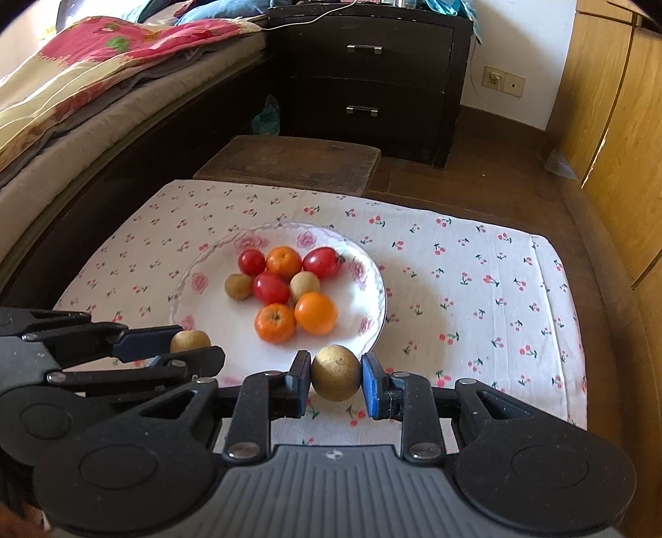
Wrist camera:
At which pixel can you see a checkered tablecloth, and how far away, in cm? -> I'd need a view that shows the checkered tablecloth, and this one doesn't.
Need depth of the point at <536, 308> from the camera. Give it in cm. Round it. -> 27cm.
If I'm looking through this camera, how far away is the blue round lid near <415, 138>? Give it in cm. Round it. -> This image doesn't seem to have a blue round lid in it.
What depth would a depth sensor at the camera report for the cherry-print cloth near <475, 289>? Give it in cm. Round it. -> 29cm.
